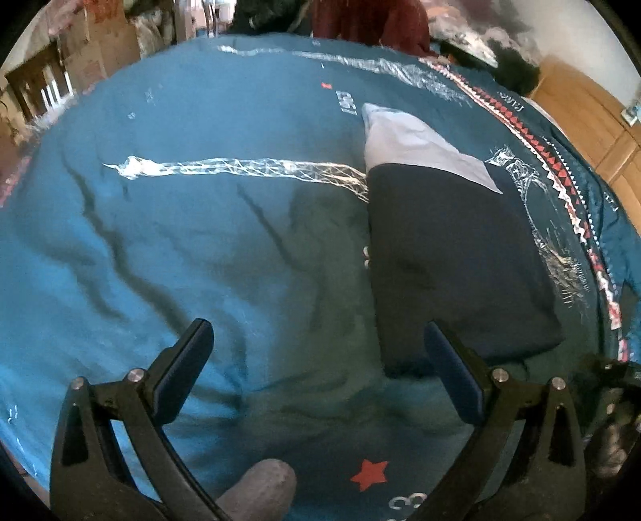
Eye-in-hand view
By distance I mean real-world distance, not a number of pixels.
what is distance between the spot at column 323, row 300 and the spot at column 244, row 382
Roughly 8.8 cm
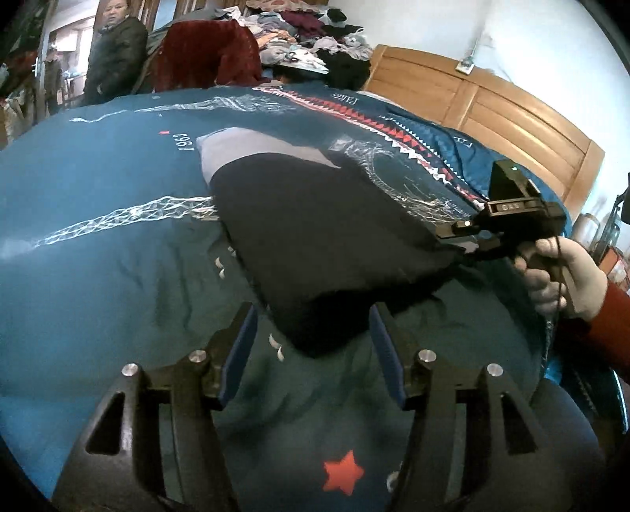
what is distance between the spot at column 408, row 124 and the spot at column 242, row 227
Roughly 76.5 cm
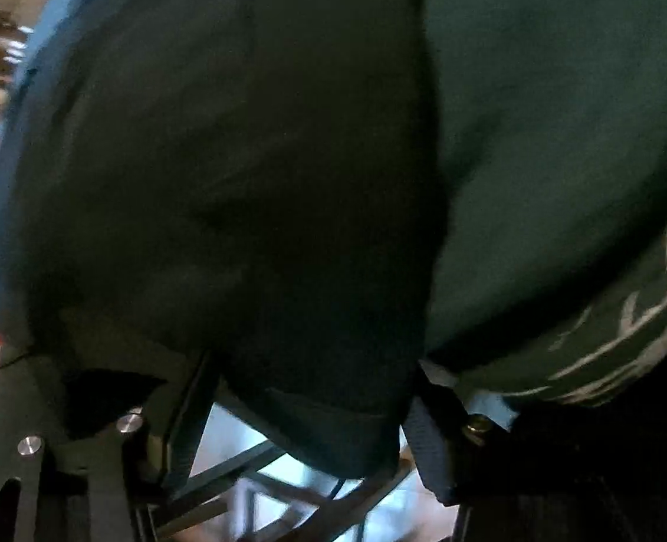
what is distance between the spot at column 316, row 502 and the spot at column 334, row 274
Roughly 47.1 cm
